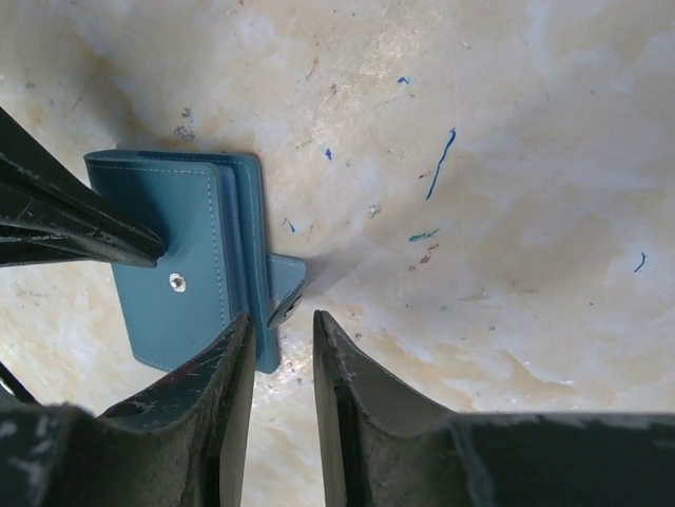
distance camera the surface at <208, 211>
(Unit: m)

0.172 meters

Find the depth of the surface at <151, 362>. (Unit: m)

0.220 meters

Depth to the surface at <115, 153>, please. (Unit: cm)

18.5 centimeters

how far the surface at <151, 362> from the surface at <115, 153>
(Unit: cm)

10.3 centimeters

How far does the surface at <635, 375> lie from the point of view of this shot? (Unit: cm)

16.1 centimeters

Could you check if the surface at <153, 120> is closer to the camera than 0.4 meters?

Yes

